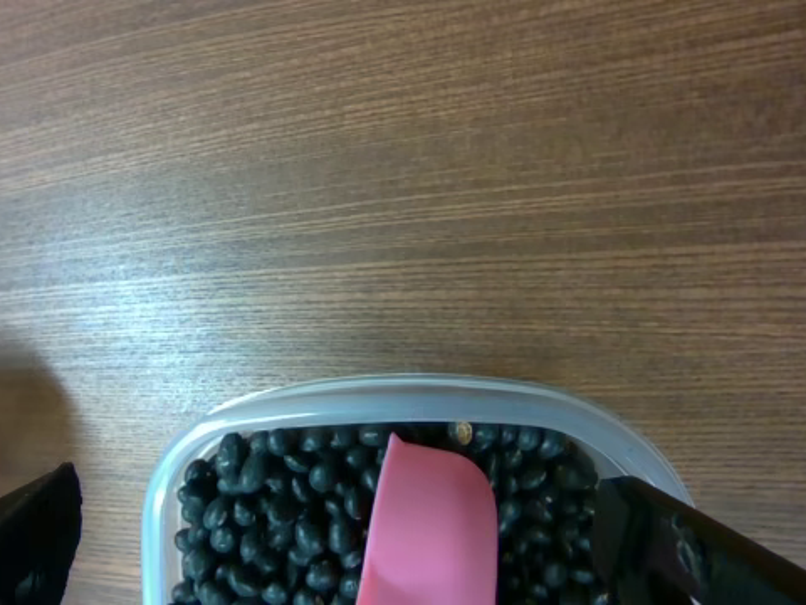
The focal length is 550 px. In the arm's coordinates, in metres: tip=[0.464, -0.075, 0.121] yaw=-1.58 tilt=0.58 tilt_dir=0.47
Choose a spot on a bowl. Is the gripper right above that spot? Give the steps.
Bowl: at (397, 397)
Going straight down, the gripper lands at: (414, 438)
Offset right in the picture ≈ -0.003 m
Offset up in the picture ≈ 0.013 m
Picture right, in the arm's axes = (cos(yaw), sin(yaw)) = (cos(-1.58), sin(-1.58)) = (-0.009, -1.000)
Picture up, in the arm's axes = (-sin(yaw), cos(yaw)) = (1.000, -0.009)
Move = offset right × picture right + offset up × picture up = -0.003 × (-0.009, -1.000) + 0.013 × (1.000, -0.009) = (0.013, 0.003) m
Target = tip + move = (0.464, -0.075) + (0.013, 0.003) = (0.477, -0.072) m
Length of the move = √(0.013² + 0.003²) = 0.013 m
Lined up (within 0.02 m)? 0.013 < 0.02, so yes
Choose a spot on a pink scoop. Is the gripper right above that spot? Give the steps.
Pink scoop: at (430, 543)
Going straight down, the gripper lands at: (414, 438)
Offset right in the picture ≈ 0.007 m
Offset up in the picture ≈ -0.024 m
Picture right, in the arm's axes = (cos(yaw), sin(yaw)) = (cos(-1.58), sin(-1.58)) = (-0.009, -1.000)
Picture up, in the arm's axes = (-sin(yaw), cos(yaw)) = (1.000, -0.009)
Move = offset right × picture right + offset up × picture up = 0.007 × (-0.009, -1.000) + (-0.024) × (1.000, -0.009) = (-0.024, -0.007) m
Target = tip + move = (0.464, -0.075) + (-0.024, -0.007) = (0.440, -0.082) m
Length of the move = √((-0.024)² + (-0.007)²) = 0.025 m
Lined up (within 0.02 m)? 0.025 ≥ 0.02, so no
